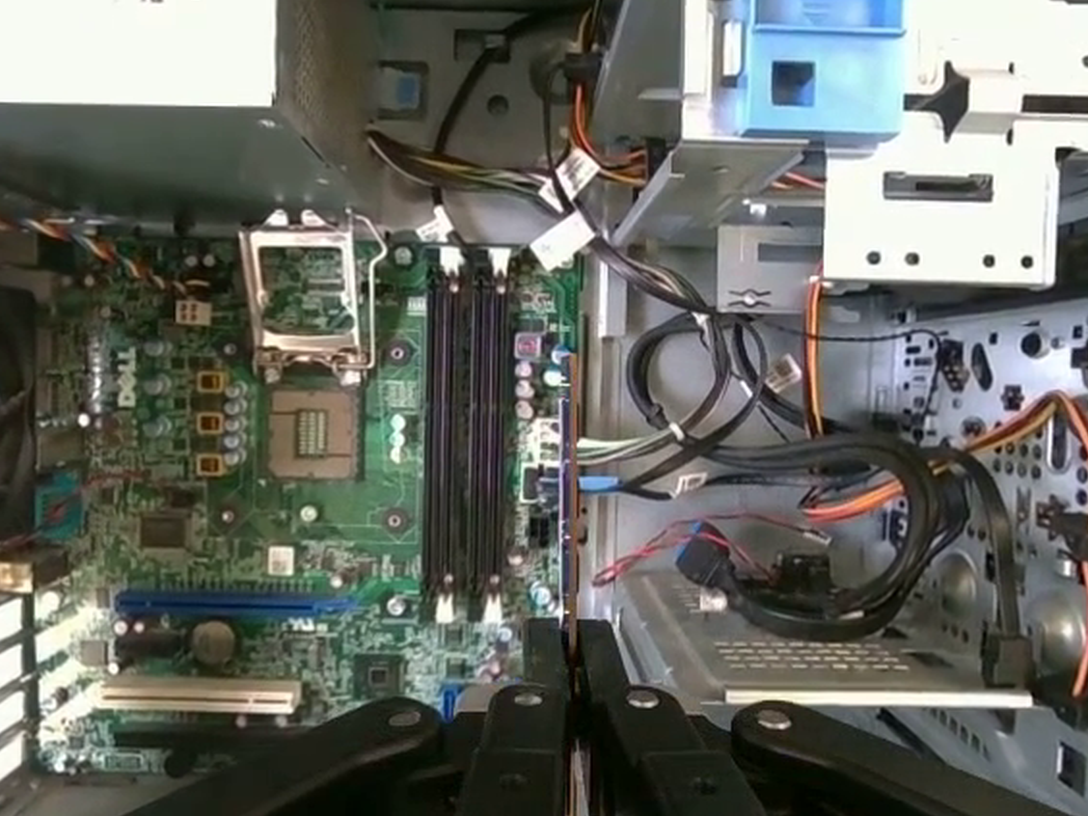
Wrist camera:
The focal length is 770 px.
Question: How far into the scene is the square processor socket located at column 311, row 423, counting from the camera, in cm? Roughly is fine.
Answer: 34 centimeters

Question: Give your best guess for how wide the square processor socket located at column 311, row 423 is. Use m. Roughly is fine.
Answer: 0.04 meters

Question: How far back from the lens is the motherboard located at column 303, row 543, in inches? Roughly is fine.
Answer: 14 inches

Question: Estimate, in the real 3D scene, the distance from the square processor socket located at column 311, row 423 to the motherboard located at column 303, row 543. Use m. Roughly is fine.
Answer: 0.05 meters

